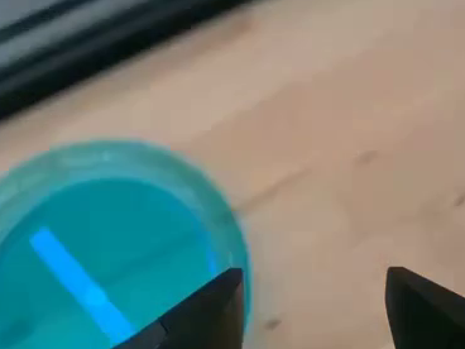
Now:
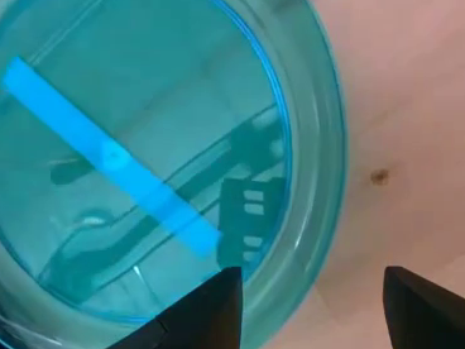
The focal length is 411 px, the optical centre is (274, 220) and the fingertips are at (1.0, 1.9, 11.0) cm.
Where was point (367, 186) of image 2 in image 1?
[263, 331]
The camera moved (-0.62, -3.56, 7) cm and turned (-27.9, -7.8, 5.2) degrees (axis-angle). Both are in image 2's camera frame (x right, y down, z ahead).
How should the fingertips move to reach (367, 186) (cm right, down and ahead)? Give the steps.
Match in image 1: (263, 331)
Lens distortion: small
Corrected for the turn = (263, 331) rotated by (27.9, 7.8, -5.2) degrees = (321, 125)
Parallax in y = 125 - 186 = -61 px
Pixels from centre = 125 - 220 = -95 px
Depth = (focal length · move down - pixels from centre · move ahead) / parallax = (411 · (-3.56) - (-95) · 7) / (-61) = (-1463.16 - (-665)) / (-61) = -798.16 / (-61) = 13.1 cm
Right of the camera = (x - centre x) · depth / focal length = (367 - 274) · 13.1 / 411 = 3.0 cm
Down from the camera = (y - centre y) · depth / focal length = (186 - 220) · 13.1 / 411 = -1.1 cm
Offset = (right, down, depth) - fingertips = (3.0, -1.1, 13.1) - (1.0, 1.9, 11.0) = (2.0, -3.0, 2.1) cm
Would closing now pinch that exact spot? no
